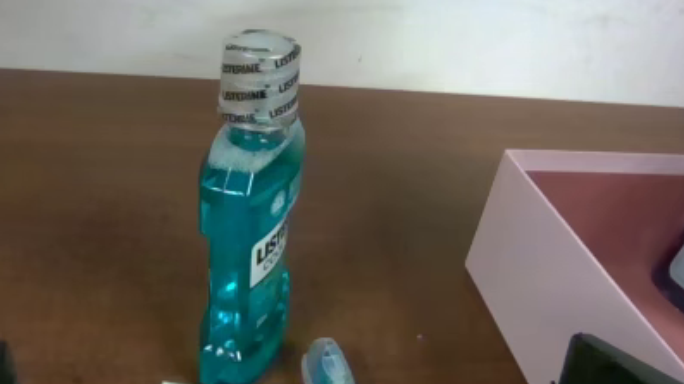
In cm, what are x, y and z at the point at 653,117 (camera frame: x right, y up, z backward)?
(36.1, 8.7, -67.6)

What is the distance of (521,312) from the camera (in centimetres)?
32.9

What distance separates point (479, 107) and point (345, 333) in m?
0.384

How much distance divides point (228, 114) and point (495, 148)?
15.21 inches

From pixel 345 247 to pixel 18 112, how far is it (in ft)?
1.089

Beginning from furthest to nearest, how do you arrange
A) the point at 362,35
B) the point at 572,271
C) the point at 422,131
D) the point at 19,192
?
1. the point at 362,35
2. the point at 422,131
3. the point at 19,192
4. the point at 572,271

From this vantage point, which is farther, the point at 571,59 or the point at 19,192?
the point at 571,59

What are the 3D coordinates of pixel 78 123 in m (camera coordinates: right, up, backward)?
(-0.240, 0.062, -0.487)

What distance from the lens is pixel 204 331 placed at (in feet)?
0.864

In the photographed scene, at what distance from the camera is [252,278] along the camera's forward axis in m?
0.245

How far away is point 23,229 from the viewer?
36.0cm

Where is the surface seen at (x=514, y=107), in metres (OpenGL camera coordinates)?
(0.194, 0.096, -0.648)

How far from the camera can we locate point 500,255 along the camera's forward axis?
1.155 feet

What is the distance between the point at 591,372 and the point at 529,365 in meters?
0.247

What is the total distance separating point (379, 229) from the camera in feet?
1.376

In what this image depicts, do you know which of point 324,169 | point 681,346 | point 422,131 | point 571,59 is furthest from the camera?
point 571,59

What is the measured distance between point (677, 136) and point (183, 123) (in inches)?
20.83

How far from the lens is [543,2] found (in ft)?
2.019

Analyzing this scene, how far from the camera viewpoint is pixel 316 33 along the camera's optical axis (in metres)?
0.597

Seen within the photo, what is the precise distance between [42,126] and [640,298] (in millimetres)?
489

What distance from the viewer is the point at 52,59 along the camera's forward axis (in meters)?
0.568

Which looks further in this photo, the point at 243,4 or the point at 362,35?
the point at 362,35

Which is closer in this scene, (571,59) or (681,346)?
(681,346)
